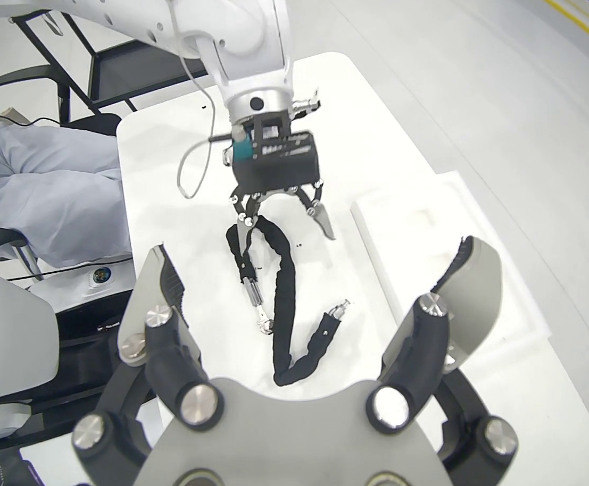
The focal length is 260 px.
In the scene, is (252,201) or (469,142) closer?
(252,201)

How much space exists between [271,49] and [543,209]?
57.40 inches

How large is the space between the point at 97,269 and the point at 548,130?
7.028ft

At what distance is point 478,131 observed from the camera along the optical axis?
48.77 inches

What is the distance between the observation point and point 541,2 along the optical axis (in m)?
1.644

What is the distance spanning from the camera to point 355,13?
5.353 ft

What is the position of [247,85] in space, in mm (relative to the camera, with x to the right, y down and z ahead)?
(-50, -165, 257)

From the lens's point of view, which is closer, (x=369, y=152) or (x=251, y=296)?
(x=251, y=296)

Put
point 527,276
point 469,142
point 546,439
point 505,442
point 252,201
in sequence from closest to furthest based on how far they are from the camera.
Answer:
point 505,442
point 252,201
point 546,439
point 527,276
point 469,142

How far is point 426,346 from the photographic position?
7.2 centimetres

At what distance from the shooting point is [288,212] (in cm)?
48.5

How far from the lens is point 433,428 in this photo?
35.4cm

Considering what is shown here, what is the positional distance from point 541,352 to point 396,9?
2277 millimetres

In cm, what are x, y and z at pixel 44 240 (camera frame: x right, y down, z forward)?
(-55.6, -0.4, 55.2)

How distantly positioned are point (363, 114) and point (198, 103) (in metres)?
0.384

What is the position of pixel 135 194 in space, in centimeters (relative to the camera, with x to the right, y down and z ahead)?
(-32.1, -9.6, 51.2)

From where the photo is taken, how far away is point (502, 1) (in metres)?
1.651

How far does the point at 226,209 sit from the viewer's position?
494mm

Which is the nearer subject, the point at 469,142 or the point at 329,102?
the point at 329,102

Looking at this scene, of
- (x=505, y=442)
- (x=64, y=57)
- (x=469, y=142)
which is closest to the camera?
(x=505, y=442)

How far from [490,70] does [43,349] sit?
2264mm

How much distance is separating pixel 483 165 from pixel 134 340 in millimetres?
1526

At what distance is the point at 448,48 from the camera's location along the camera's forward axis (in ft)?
4.815
